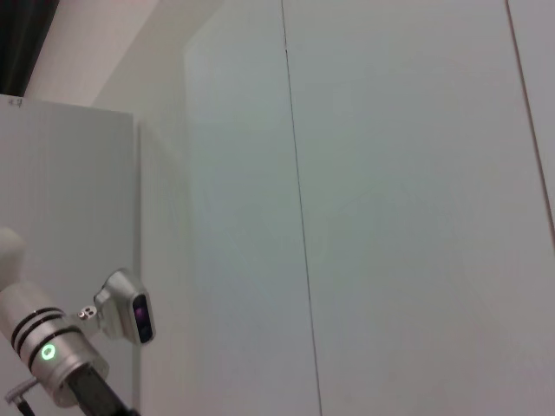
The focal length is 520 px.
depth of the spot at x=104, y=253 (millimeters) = 1396
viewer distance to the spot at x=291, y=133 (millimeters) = 772
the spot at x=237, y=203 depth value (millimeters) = 911
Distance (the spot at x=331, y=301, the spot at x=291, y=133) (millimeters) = 253
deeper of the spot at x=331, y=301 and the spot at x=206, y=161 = spot at x=206, y=161
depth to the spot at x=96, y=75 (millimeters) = 1707
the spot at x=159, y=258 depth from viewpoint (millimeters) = 1243
